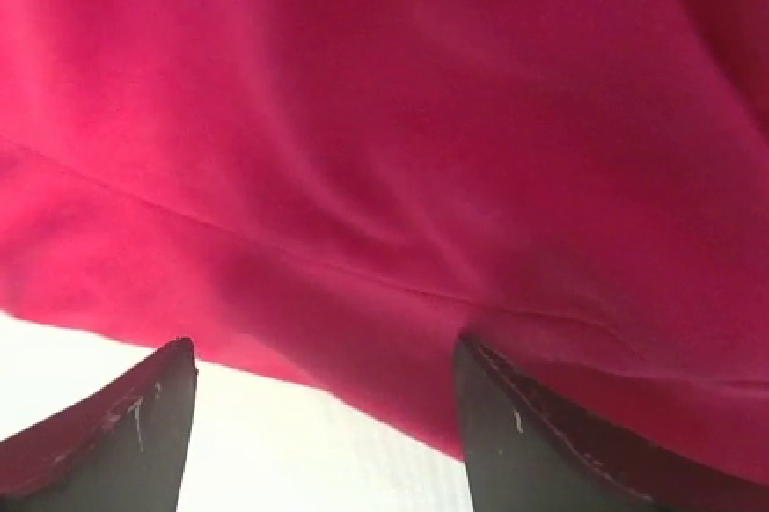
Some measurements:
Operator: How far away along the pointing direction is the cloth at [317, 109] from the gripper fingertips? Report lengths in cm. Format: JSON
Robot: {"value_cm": 2.4}
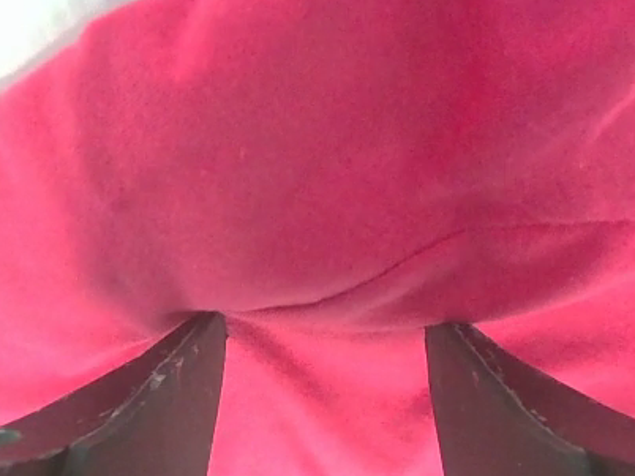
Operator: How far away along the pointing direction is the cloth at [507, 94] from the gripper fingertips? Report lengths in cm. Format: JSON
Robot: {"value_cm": 1.5}
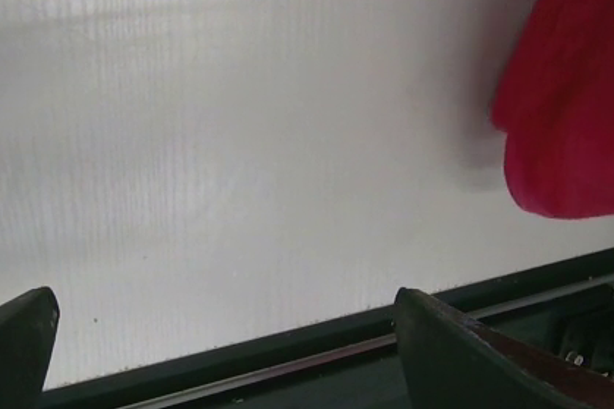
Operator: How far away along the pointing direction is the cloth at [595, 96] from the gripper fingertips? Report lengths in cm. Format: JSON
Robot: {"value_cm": 14.1}
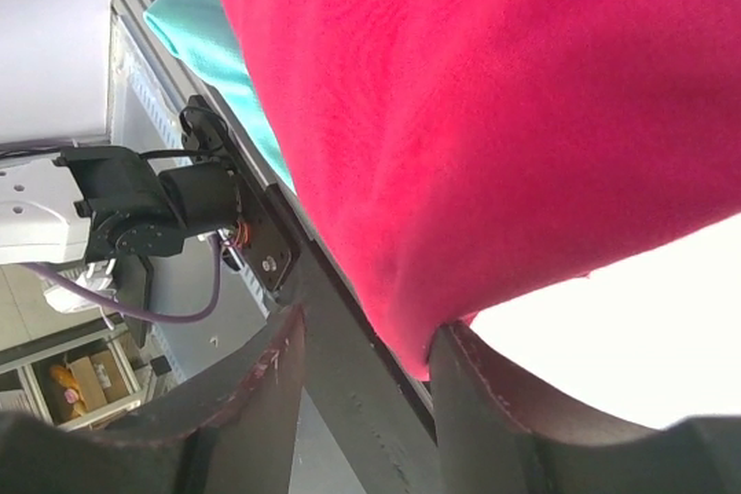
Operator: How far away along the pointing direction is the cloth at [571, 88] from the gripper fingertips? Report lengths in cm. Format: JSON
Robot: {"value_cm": 2.1}
